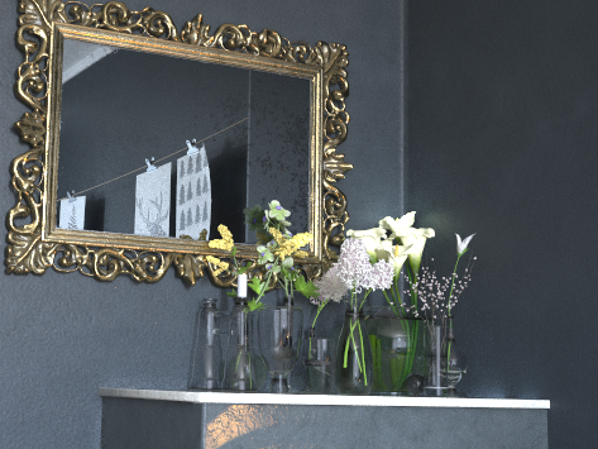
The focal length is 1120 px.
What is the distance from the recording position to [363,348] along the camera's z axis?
301 centimetres

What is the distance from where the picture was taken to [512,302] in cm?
309

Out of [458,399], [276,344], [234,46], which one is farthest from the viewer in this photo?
[234,46]

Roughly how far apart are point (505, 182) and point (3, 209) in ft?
4.49

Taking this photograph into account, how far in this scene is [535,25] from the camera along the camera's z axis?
311cm

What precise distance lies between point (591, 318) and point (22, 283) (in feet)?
4.72

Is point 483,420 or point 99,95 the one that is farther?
point 99,95

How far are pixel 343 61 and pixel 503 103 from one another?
532mm

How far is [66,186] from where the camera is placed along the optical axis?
2.95 m

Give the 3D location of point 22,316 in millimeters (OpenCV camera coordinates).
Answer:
(-720, 241, 2866)

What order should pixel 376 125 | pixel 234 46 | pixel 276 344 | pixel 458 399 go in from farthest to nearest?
pixel 376 125 → pixel 234 46 → pixel 276 344 → pixel 458 399

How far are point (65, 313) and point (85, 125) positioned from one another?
51cm

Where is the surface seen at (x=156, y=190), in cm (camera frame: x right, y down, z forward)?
(-40, -9, 308)

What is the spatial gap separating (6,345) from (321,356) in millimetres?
846

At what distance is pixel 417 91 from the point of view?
354cm

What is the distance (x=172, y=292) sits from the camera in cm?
310

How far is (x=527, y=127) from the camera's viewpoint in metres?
3.10

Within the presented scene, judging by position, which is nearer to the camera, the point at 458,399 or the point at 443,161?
the point at 458,399

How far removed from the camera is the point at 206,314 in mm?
3070

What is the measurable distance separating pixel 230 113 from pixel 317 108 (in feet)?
0.96

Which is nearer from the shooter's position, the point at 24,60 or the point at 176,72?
the point at 24,60

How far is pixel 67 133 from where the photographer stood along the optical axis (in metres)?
2.96

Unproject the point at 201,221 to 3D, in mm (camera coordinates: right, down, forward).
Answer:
(-275, -7, 3146)
